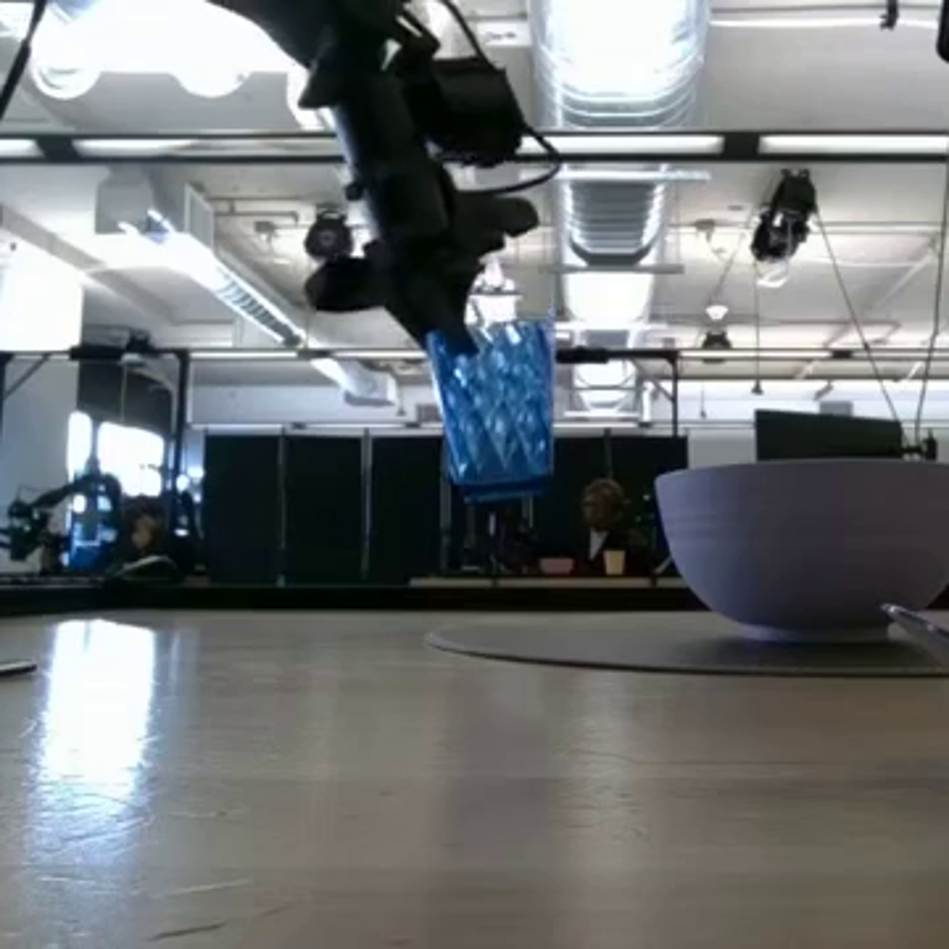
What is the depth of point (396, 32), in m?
0.58
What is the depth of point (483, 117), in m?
0.62
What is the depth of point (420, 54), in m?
0.59
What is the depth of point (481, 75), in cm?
63.2
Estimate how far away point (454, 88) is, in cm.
61.1
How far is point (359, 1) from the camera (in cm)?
56.6
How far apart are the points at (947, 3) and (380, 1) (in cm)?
36.9
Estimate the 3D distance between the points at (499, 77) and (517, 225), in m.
0.15
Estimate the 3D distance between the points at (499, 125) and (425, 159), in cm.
7.3
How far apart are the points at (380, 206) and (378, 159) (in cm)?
3.1
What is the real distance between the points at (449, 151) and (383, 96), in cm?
6.6
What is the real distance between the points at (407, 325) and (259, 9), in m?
0.22
